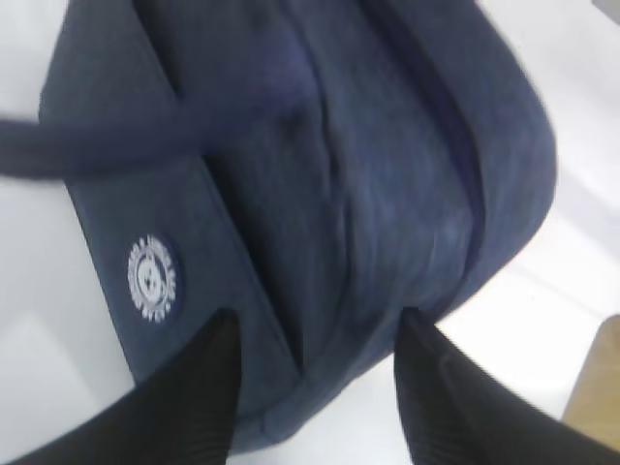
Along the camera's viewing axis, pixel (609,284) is 42 centimetres out.
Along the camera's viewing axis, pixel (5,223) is 28 centimetres out.
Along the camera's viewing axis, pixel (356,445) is 29 centimetres out.
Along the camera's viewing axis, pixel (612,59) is 60 centimetres out.
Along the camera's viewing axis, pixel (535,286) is 39 centimetres out.
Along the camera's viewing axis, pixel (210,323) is 11 centimetres out.
